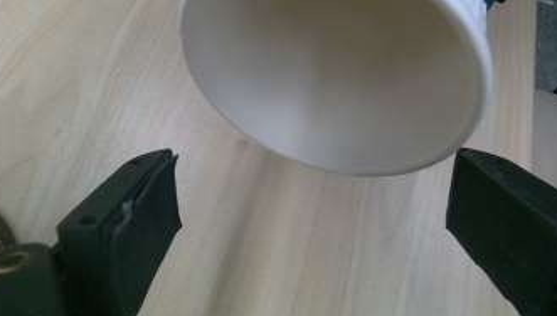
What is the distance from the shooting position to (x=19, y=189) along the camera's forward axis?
6.19 inches

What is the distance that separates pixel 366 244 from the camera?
0.172m

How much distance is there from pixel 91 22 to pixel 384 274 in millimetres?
192

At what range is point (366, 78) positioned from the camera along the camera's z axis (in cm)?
10.0

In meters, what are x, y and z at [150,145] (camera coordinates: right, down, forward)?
(-0.060, -0.006, 0.171)

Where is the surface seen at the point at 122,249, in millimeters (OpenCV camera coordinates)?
(-29, 17, 68)

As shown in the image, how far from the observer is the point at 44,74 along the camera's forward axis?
174mm

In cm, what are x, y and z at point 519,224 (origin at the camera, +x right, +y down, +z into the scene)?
(4.8, 1.3, 7.3)

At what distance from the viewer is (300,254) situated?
16.6cm

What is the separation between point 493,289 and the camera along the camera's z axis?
17.2 centimetres

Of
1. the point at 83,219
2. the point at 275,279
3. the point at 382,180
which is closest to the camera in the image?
the point at 83,219

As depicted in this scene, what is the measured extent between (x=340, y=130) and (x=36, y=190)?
0.136 metres

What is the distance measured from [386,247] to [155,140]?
120 mm

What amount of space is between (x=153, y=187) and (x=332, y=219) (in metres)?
0.109

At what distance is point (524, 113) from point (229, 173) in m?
0.169

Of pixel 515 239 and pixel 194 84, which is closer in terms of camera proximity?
pixel 515 239

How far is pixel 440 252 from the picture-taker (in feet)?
0.573

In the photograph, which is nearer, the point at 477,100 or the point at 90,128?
the point at 477,100

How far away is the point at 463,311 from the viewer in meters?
0.168

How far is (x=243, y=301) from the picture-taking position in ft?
0.516

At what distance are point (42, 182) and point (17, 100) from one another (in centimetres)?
4.3

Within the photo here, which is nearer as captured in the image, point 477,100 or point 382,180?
point 477,100

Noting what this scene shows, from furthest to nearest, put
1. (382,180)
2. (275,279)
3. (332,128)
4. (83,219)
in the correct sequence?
(382,180) → (275,279) → (332,128) → (83,219)
